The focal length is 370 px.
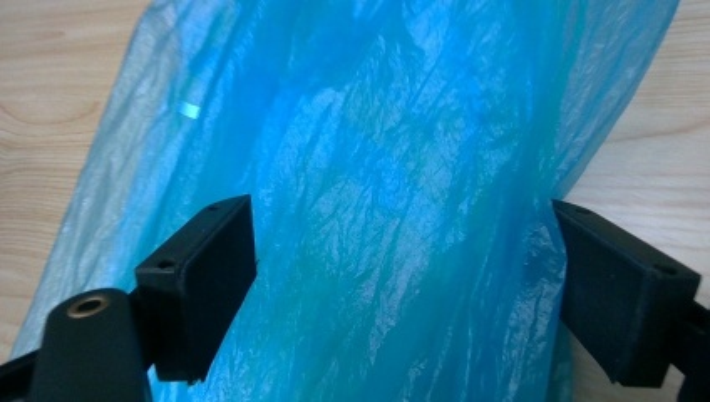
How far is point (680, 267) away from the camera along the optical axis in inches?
2.42

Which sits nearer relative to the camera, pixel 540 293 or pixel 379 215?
pixel 540 293

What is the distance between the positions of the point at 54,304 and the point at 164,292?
0.14m

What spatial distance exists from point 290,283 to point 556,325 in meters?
0.07

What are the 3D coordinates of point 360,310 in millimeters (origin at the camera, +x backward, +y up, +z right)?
(-96, -29, 2)

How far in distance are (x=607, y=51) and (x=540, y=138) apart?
0.04 meters

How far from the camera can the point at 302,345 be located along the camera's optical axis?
0.319ft

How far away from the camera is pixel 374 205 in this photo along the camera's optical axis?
0.11 metres

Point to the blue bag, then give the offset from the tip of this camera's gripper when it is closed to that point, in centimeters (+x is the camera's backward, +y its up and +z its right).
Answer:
[377, 183], offset (-0.1, 1.2, -0.2)

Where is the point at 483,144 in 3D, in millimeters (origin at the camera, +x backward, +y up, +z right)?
(-105, 16, 37)

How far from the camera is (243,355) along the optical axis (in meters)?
0.10

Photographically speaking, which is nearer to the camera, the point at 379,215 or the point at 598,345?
the point at 598,345

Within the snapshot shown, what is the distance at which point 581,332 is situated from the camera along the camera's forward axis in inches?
3.05

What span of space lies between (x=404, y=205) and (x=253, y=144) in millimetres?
76

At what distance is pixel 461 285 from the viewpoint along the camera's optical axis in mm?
91

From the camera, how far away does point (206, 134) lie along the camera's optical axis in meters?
0.17

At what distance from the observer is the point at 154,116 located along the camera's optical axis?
0.601 ft

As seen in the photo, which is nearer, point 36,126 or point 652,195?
point 652,195
